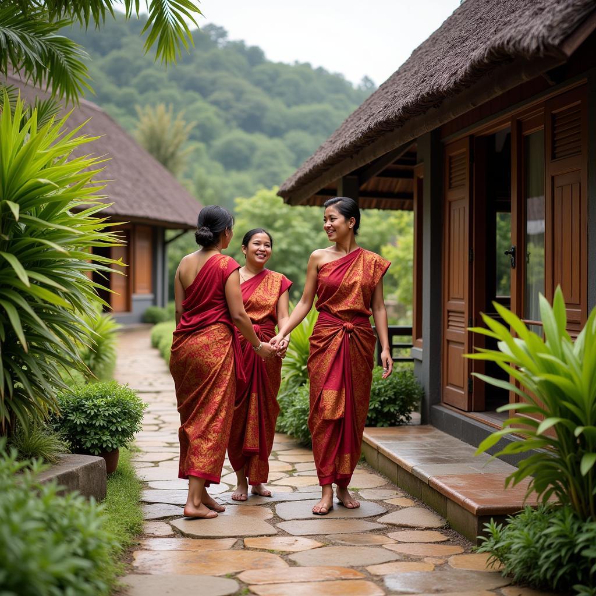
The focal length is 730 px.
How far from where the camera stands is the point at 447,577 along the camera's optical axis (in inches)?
133

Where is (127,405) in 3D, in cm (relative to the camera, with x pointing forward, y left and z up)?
(513, 121, -76)

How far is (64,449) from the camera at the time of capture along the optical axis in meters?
4.29

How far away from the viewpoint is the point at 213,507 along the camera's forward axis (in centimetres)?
454

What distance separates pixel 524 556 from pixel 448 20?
573cm

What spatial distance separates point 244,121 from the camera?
5212 centimetres

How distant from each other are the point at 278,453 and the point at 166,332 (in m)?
9.41

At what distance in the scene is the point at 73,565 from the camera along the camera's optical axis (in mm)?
2205

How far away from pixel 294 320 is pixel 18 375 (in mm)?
1795

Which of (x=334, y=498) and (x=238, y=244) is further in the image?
(x=238, y=244)

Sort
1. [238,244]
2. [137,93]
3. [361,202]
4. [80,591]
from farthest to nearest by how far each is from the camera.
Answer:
[137,93] > [238,244] > [361,202] > [80,591]

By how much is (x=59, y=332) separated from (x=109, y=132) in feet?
60.3

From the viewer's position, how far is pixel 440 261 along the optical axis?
6613 millimetres

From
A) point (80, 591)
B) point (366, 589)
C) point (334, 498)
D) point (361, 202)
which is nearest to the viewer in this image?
point (80, 591)

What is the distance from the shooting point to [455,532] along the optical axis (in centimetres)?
409

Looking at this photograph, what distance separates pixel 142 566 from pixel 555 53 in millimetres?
2983

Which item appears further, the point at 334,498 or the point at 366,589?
the point at 334,498

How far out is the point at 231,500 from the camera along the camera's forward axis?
15.9 ft

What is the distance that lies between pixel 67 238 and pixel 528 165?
3288 mm

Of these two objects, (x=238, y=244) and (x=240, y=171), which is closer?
(x=238, y=244)

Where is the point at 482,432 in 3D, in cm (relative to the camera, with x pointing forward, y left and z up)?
(546, -139, -101)

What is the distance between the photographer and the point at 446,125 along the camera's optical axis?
6.52 metres

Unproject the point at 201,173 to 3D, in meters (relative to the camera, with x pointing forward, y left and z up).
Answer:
(42.50, 5.63, 7.30)
